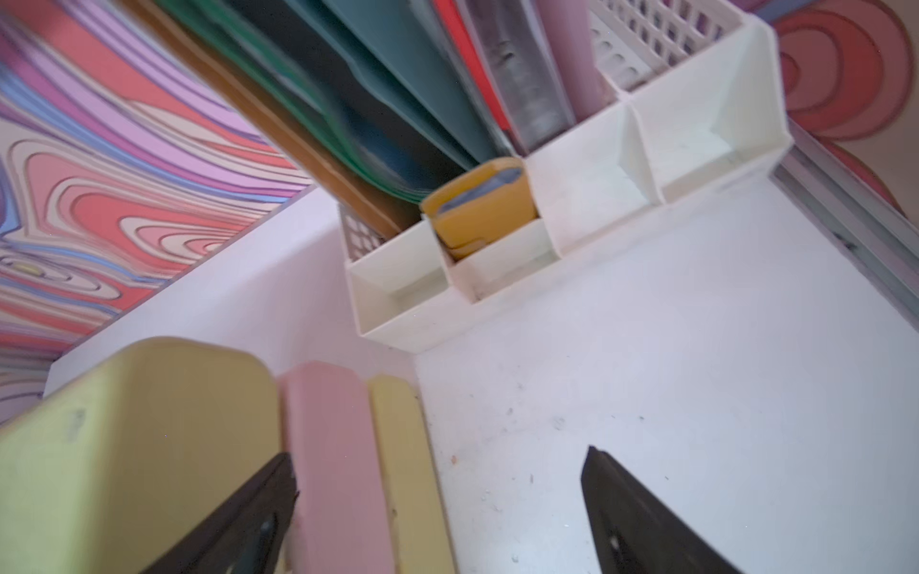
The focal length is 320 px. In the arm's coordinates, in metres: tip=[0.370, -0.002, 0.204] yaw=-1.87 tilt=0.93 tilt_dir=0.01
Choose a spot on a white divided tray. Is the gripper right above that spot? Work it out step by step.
White divided tray: pixel (687, 134)
Where the gripper would land: (536, 448)
Gap right in the image: about 0.153 m
Gap up in the image: about 0.228 m
Image right, in the arm's axes = (cos(yaw), sin(yaw)) = (cos(-1.87), sin(-1.87)) = (-0.295, -0.956)
Image up, in the arm's axes = (-sin(yaw), cos(yaw)) = (0.956, -0.295)
Move = gap right * image right + gap up * image up = 0.153 * (-0.295, -0.956) + 0.228 * (0.956, -0.295) = (0.173, -0.214) m
New position = tip + move = (0.370, -0.002) + (0.173, -0.214) = (0.543, -0.216) m
Distance to move = sqrt(0.173^2 + (-0.214)^2) = 0.275 m
Lined up (within 0.02 m)? 0.275 >= 0.02, so no
